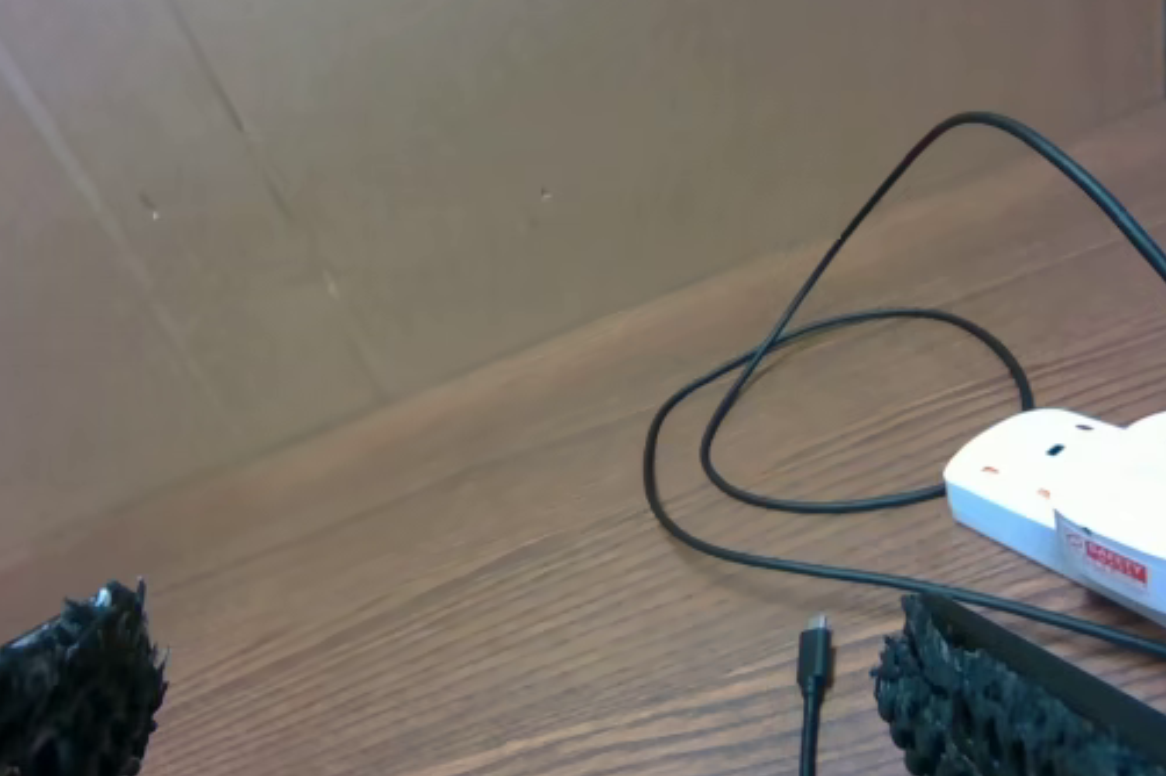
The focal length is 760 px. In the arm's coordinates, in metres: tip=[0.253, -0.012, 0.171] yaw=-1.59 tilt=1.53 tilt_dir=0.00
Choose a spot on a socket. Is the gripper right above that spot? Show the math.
Socket: at (1125, 512)
Going straight down, the gripper lands: below the picture
Offset right in the picture ~ 0.140 m
Offset up in the picture ~ 0.116 m
Picture right, in the arm's axes = (cos(yaw), sin(yaw)) = (cos(-1.59), sin(-1.59)) = (-0.019, -1.000)
Picture up, in the arm's axes = (-sin(yaw), cos(yaw)) = (1.000, -0.019)
Move = offset right * picture right + offset up * picture up = 0.140 * (-0.019, -1.000) + 0.116 * (1.000, -0.019) = (0.113, -0.142) m
New position = tip + move = (0.253, -0.012) + (0.113, -0.142) = (0.366, -0.154) m
Distance to move = sqrt(0.113**2 + (-0.142)**2) = 0.181 m
Lined up (within 0.02 m)? 0.181 >= 0.02, so no
